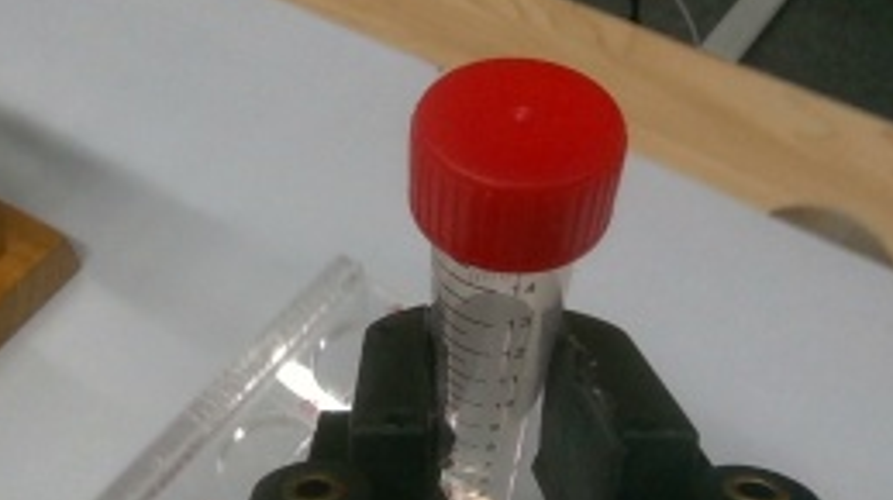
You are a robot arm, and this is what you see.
(1) How much is the width of the red cap? Use centimeters.
Solution: 1.6
(2) depth of the red cap
Use centimeters.
Solution: 5.8
